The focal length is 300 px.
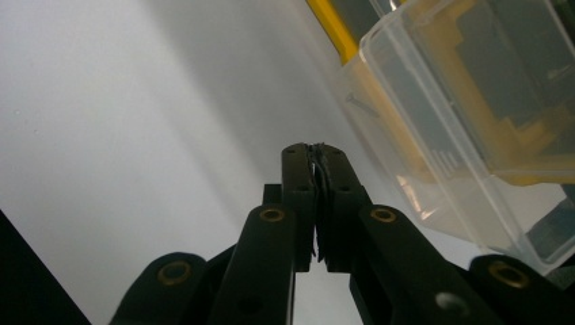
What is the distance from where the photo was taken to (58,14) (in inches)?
10.24

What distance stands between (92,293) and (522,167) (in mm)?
353

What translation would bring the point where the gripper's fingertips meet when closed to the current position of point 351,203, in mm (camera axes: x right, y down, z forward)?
(8, 4, -34)

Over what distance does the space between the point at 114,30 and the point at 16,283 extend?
236mm

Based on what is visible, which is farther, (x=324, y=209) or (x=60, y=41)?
(x=60, y=41)

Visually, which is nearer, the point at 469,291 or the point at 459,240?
the point at 469,291

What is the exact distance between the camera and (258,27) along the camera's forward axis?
29.7 centimetres

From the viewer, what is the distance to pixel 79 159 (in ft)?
0.853

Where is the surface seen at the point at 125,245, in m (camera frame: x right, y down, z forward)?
(-0.146, 0.076, 0.266)

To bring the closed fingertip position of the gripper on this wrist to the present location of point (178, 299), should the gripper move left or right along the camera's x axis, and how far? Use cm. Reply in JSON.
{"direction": "left", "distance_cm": 2.7}

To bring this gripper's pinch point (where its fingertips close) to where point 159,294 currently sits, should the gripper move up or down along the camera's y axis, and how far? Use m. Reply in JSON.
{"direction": "down", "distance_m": 0.017}

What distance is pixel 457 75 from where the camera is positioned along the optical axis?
0.661ft

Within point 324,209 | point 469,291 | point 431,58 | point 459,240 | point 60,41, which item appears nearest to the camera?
point 469,291

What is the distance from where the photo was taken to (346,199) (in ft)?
0.255

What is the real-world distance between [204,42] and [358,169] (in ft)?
0.664

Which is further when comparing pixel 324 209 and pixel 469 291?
pixel 324 209

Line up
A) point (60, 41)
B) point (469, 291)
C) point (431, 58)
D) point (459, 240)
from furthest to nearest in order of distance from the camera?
point (459, 240) > point (60, 41) > point (431, 58) > point (469, 291)

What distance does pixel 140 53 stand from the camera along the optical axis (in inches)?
10.76

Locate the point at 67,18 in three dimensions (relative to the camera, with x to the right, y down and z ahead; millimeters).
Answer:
(-196, -129, 261)

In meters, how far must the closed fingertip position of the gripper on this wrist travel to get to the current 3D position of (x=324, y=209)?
0.030

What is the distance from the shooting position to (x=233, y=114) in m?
0.290

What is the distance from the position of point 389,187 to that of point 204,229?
7.81 inches

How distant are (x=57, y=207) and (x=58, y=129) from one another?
69 millimetres

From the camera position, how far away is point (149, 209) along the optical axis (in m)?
0.271

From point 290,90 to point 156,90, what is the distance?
129mm

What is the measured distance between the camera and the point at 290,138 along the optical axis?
0.985 ft

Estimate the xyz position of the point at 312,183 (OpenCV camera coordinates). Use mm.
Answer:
(7, 6, 84)
